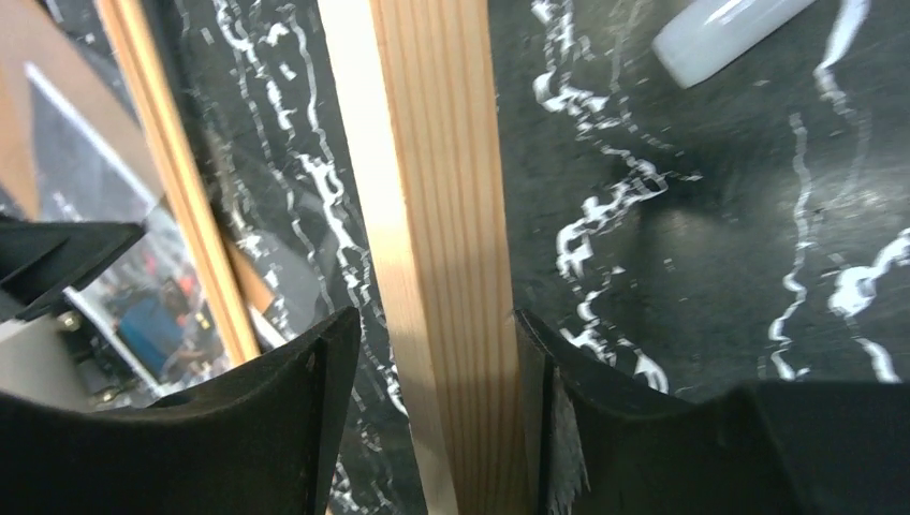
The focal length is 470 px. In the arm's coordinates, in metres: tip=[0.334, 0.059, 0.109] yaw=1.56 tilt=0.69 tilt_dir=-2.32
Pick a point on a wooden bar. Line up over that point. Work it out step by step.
Wooden bar: at (152, 107)
Where the gripper would land: (541, 226)
Offset right in the picture ≈ -0.266 m
Offset up in the picture ≈ 0.043 m
Picture right, in the arm's axes = (cos(yaw), sin(yaw)) = (cos(1.56), sin(1.56)) = (0.011, 1.000)
Picture up, in the arm's axes = (-sin(yaw), cos(yaw)) = (-1.000, 0.011)
Move = offset right × picture right + offset up × picture up = -0.266 × (0.011, 1.000) + 0.043 × (-1.000, 0.011) = (-0.046, -0.266) m
Goal = tip + move = (0.334, 0.059) + (-0.046, -0.266) = (0.288, -0.207) m
Length of the move = √((-0.046)² + (-0.266)²) = 0.270 m
Already lined up (within 0.02 m)? 0.270 ≥ 0.02, so no
